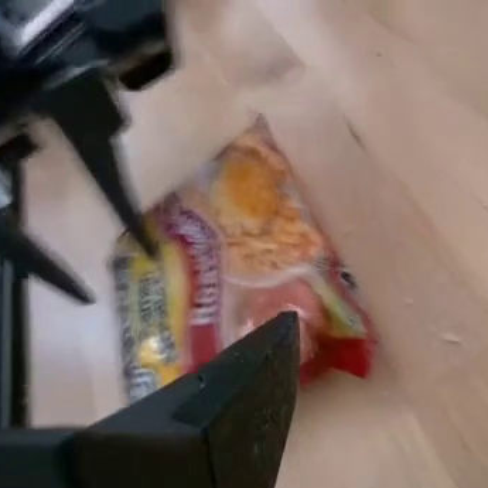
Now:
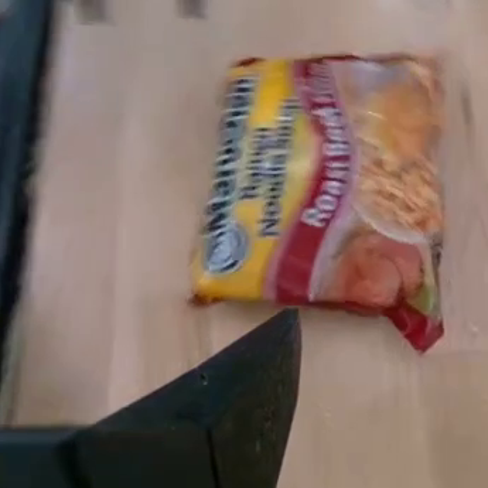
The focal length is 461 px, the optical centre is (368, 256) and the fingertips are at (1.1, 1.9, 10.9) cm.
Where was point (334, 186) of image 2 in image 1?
[210, 276]
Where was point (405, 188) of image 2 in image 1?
[276, 237]
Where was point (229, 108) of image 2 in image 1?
[120, 274]
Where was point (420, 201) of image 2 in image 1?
[294, 238]
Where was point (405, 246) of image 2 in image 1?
[291, 284]
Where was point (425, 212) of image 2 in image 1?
[302, 245]
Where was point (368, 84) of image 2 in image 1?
[209, 180]
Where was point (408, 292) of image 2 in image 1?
[320, 326]
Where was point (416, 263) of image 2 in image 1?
[309, 292]
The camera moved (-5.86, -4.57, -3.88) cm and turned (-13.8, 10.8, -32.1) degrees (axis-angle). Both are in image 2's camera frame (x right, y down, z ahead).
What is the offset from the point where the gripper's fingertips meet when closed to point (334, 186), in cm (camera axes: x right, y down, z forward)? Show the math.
In image 1: (210, 276)
Lens distortion: small
Corrected for the turn = (210, 276) rotated by (13.8, -10.8, 32.1) degrees = (148, 40)
Parallax in x = 148 − 334 = -186 px
Pixels from centre = 148 − 368 = -220 px
Depth = (focal length × move right − pixels from centre × move ahead) / parallax = (461 × (-5.86) − (-220) × (-3.88)) / (-186) = (-2701.46 − 853.6) / (-186) = -3555.06 / (-186) = 19.1 cm
Right of the camera = (x − centre x) × depth / focal length = (334 − 368) × 19.1 / 461 = -1.4 cm
Down from the camera = (y − centre y) × depth / focal length = (186 − 256) × 19.1 / 461 = -2.9 cm
From the fingertips = (right, down, depth) − fingertips = (-1.4, -2.9, 19.1) − (1.1, 1.9, 10.9) = (-2.5, -4.8, 8.2) cm
Between the fingers? no
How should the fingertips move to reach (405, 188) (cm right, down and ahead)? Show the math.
In image 1: (276, 237)
Lens distortion: small
Corrected for the turn = (276, 237) rotated by (13.8, -10.8, 32.1) degrees = (238, 46)
Parallax in x = 238 − 405 = -167 px
Pixels from centre = 238 − 368 = -130 px
Depth = (focal length × move right − pixels from centre × move ahead) / parallax = (461 × (-5.86) − (-130) × (-3.88)) / (-167) = (-2701.46 − 504.4) / (-167) = -3205.86 / (-167) = 19.2 cm
Right of the camera = (x − centre x) × depth / focal length = (405 − 368) × 19.2 / 461 = 1.5 cm
Down from the camera = (y − centre y) × depth / focal length = (188 − 256) × 19.2 / 461 = -2.8 cm
From the fingertips = (right, down, depth) − fingertips = (1.5, -2.8, 19.2) − (1.1, 1.9, 10.9) = (0.4, -4.7, 8.3) cm
Between the fingers? no
